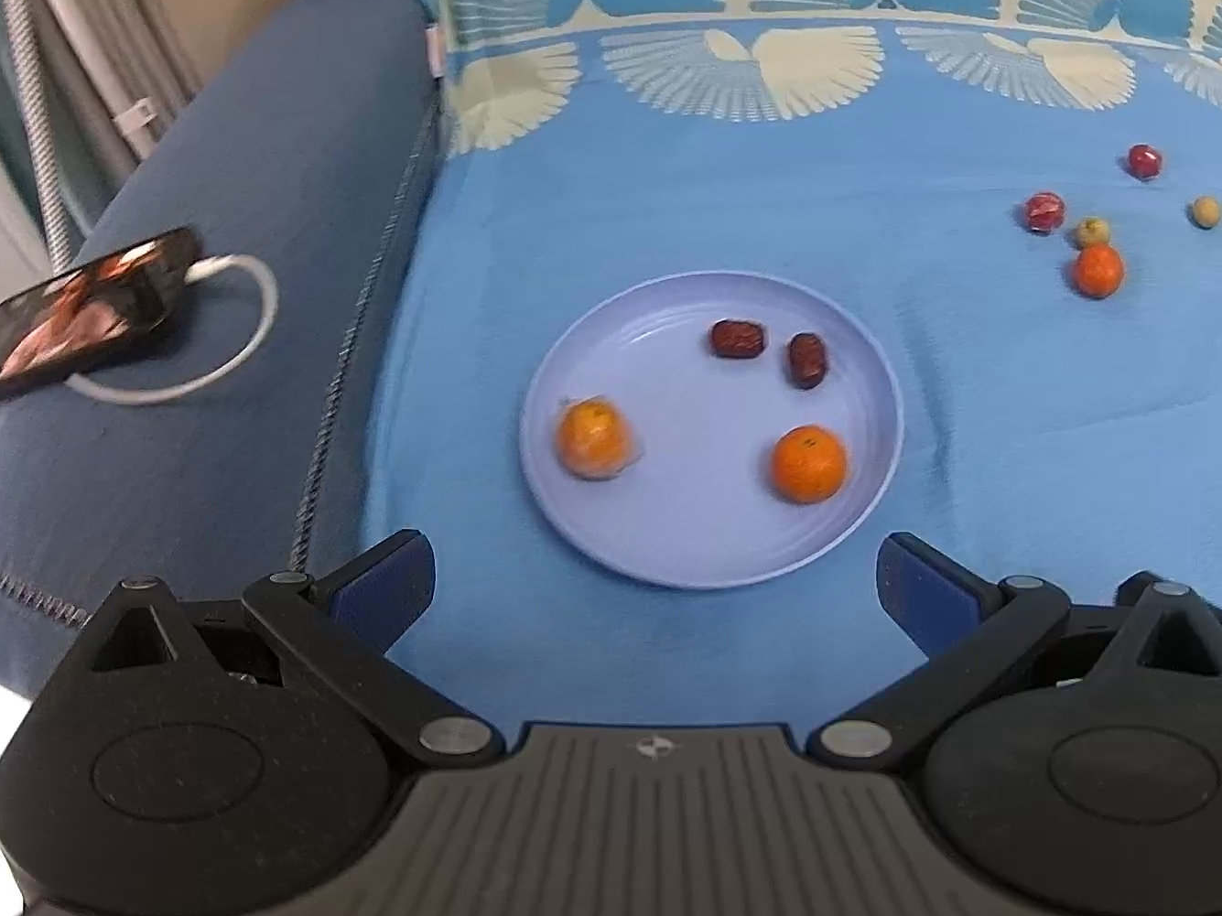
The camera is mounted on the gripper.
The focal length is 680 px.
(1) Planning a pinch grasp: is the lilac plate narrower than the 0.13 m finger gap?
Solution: no
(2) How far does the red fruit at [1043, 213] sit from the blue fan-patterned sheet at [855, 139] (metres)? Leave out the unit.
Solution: 0.173
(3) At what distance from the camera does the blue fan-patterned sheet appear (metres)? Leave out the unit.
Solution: 0.530
